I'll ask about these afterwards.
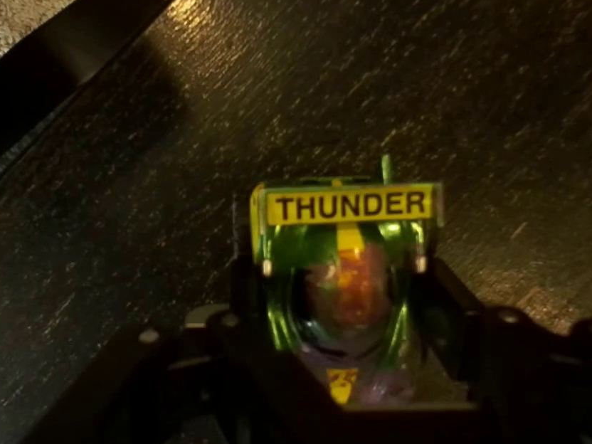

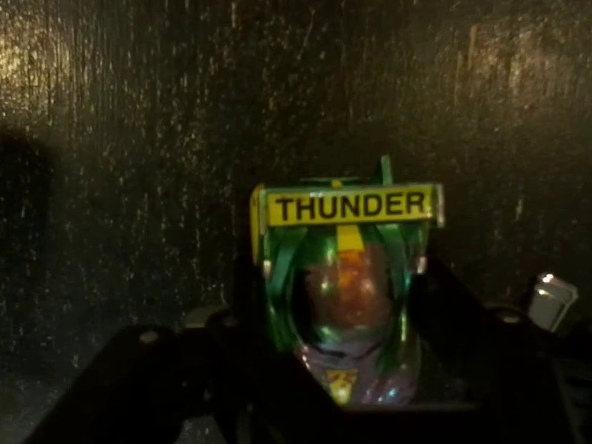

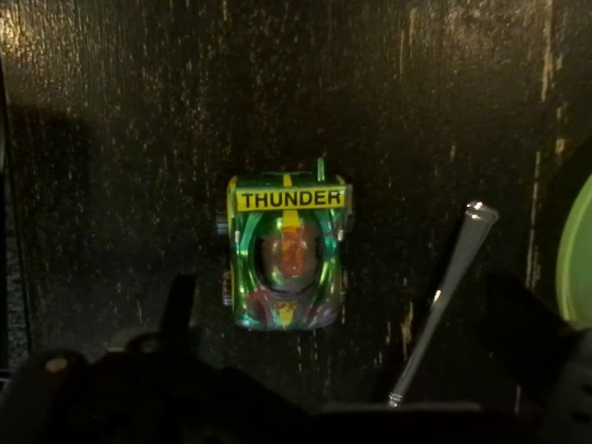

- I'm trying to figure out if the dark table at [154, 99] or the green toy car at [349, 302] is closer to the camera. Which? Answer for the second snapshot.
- The green toy car sits closer.
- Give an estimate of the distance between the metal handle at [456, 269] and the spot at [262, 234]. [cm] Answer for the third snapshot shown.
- The distance is about 11.6cm.
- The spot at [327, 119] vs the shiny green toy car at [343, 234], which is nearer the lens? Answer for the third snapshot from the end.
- The shiny green toy car at [343, 234].
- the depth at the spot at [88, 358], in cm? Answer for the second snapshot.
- 19.8cm.
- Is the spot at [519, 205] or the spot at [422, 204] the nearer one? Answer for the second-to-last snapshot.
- The spot at [422, 204] is in front.
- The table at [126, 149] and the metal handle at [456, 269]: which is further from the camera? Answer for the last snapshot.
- It's the metal handle.
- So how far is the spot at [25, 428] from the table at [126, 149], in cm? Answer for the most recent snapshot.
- About 18.3cm.
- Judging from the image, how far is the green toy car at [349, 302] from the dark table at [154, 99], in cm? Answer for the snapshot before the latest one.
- Roughly 10.3cm in a straight line.
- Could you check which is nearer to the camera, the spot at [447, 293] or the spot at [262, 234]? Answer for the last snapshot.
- Closer: the spot at [262, 234]
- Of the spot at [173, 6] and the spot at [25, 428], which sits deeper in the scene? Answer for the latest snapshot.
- I think the spot at [173, 6].
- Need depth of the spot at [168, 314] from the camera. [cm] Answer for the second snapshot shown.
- About 20.0cm.
